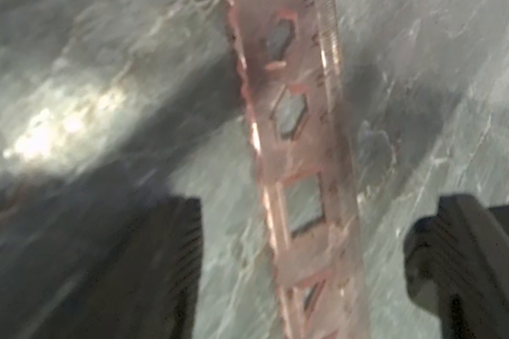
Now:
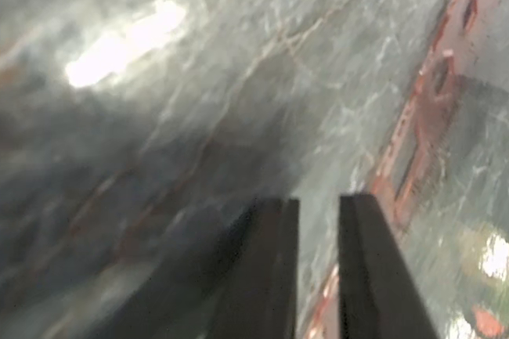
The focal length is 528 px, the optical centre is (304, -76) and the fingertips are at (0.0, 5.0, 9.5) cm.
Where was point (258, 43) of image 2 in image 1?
[161, 3]
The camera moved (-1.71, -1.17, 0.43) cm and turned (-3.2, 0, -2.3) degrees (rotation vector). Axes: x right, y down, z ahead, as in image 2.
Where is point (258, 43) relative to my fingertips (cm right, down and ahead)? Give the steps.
Match in image 1: (161, 3)
Lens distortion: small
Corrected for the turn = (161, 3) rotated by (3.2, 0, 2.3) degrees = (159, -33)
Parallax in x = 159 − 258 = -99 px
Pixels from centre = 159 − 304 = -145 px
Depth = (focal length × move right − pixels from centre × move ahead) / parallax = (528 × (-1.71) − (-145) × 0.43) / (-99) = (-902.88 − (-62.35)) / (-99) = -840.53 / (-99) = 8.5 cm
Right of the camera = (x − centre x) × depth / focal length = (258 − 304) × 8.5 / 528 = -0.7 cm
Down from the camera = (y − centre y) × depth / focal length = (43 − (-76)) × 8.5 / 528 = 1.9 cm
From the fingertips = (right, down, depth) − fingertips = (-0.7, 1.9, 8.5) − (0.0, 5.0, 9.5) = (-0.7, -3.1, -1.0) cm
Between the fingers? no
